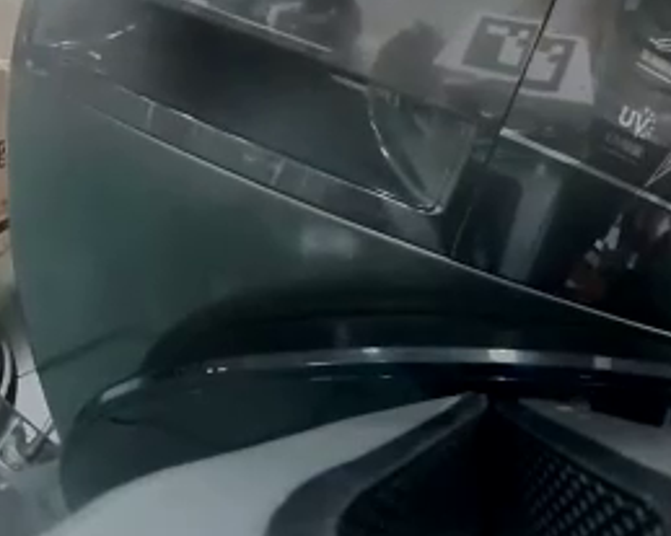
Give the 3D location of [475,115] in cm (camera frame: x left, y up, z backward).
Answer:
(-3.6, 4.1, -9.5)

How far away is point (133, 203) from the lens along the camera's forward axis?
14.6 centimetres

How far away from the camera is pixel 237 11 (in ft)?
0.343

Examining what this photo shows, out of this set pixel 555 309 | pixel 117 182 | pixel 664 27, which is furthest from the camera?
pixel 117 182

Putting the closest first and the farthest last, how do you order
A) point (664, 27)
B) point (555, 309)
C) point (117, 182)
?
point (664, 27) → point (555, 309) → point (117, 182)

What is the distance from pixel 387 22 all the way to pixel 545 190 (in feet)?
0.212

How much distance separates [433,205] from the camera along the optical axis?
4.31 inches

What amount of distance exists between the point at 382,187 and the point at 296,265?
0.132 feet

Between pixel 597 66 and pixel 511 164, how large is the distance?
37 millimetres

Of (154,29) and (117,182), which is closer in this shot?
(154,29)

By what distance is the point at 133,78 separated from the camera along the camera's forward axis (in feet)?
0.411

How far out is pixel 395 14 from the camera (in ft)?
0.298

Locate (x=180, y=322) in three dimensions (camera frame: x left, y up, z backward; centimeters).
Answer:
(6.3, -2.2, -16.8)

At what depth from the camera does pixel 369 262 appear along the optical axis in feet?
0.410

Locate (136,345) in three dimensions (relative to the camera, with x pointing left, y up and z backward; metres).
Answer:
(0.089, -0.035, -0.181)

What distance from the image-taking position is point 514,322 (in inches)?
4.74

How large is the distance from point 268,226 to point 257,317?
44mm

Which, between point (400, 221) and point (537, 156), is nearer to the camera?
point (537, 156)

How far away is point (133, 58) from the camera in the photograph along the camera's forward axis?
0.401 feet

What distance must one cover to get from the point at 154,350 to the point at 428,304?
12.3 centimetres

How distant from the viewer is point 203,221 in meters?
0.139

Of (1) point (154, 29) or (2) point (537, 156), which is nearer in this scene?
(2) point (537, 156)

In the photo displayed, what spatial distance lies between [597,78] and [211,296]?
0.147 m
